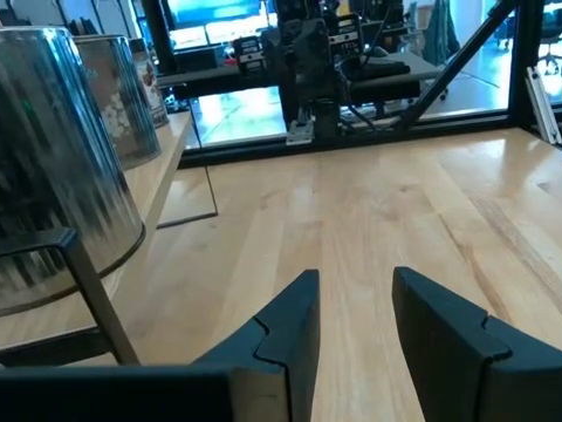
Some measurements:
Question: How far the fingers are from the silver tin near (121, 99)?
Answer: 242 mm

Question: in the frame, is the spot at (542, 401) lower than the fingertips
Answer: yes

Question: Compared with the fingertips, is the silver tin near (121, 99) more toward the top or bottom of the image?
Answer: top

